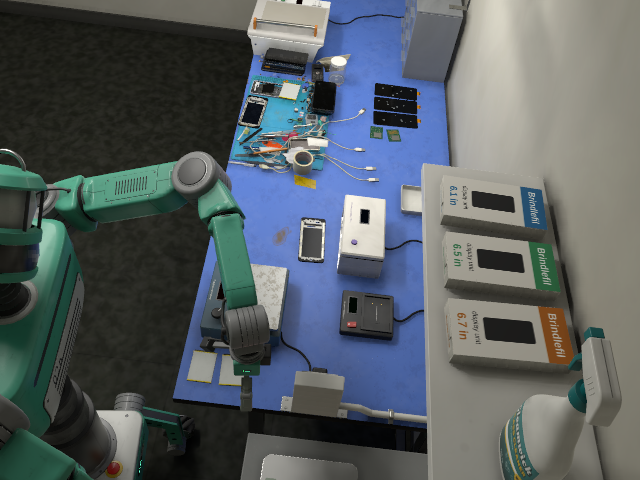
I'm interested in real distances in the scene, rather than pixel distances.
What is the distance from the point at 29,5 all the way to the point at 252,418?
312.5cm

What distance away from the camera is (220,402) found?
144.5 centimetres

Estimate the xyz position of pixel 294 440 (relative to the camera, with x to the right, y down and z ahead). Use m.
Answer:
(-0.061, 0.477, 1.443)

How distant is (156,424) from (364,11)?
6.002ft

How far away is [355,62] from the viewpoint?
234.3 centimetres

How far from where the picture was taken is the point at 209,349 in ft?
3.925

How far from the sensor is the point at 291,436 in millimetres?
2181

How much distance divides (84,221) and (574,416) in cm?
103.5

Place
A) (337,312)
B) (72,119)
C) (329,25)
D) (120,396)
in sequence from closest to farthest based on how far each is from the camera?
(337,312) → (120,396) → (329,25) → (72,119)

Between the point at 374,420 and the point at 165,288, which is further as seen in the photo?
the point at 165,288

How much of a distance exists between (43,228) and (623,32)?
42.98 inches

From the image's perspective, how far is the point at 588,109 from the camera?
103.3cm

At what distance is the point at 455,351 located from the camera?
0.901m

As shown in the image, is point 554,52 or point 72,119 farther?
point 72,119

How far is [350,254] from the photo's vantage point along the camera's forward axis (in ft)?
5.368

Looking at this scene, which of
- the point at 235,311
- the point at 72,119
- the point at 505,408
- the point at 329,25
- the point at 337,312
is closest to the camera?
the point at 505,408

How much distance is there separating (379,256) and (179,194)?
603 millimetres

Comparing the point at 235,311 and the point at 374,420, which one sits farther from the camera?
the point at 374,420

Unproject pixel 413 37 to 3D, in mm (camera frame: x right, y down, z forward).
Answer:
(335, -725, 2172)

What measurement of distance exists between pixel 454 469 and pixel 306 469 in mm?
641

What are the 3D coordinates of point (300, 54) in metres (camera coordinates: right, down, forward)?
(-0.073, -0.694, 2.268)

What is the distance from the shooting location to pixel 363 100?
7.226 ft

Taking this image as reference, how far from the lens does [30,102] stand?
316.2cm
